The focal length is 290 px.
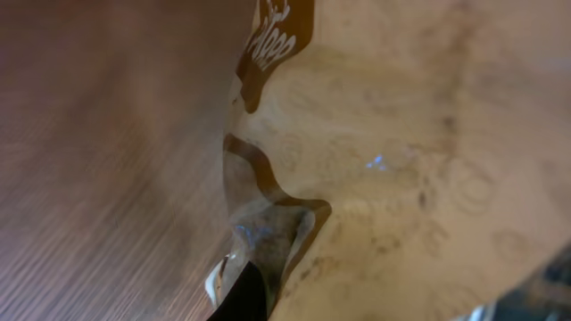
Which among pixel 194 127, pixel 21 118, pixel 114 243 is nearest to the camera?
pixel 21 118

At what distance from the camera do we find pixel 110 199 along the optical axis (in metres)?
0.182

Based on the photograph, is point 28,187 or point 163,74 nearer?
point 28,187

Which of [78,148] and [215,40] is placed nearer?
[78,148]

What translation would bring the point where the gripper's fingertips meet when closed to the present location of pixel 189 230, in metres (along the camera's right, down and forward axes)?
(-0.067, 0.016, 0.113)

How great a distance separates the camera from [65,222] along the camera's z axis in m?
0.171

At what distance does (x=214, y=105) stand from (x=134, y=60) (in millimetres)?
60

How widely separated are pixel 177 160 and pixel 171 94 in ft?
0.151

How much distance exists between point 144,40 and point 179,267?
0.158 meters

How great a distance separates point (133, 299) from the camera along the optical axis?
0.190 metres

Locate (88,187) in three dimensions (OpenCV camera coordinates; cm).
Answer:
(-11.9, 1.7, 17.7)

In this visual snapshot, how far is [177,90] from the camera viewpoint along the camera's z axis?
0.203m

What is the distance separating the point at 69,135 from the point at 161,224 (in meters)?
0.079

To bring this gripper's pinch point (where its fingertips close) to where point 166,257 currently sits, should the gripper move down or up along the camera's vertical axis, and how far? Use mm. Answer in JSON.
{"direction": "down", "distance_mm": 33}

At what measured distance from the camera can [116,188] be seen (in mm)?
184

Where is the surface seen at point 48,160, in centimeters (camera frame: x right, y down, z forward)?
(-13.6, 0.1, 16.6)

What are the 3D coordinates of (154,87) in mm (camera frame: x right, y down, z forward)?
(-87, -49, 195)

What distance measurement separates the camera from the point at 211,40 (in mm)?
215

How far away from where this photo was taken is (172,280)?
20.3 centimetres

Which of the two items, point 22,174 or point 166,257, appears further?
point 166,257

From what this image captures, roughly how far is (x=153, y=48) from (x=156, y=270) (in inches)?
5.96

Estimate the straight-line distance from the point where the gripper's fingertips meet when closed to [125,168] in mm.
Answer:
140

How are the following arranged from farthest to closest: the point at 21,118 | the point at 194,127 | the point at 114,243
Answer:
the point at 194,127, the point at 114,243, the point at 21,118

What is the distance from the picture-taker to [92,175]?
177mm

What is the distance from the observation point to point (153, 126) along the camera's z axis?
195mm
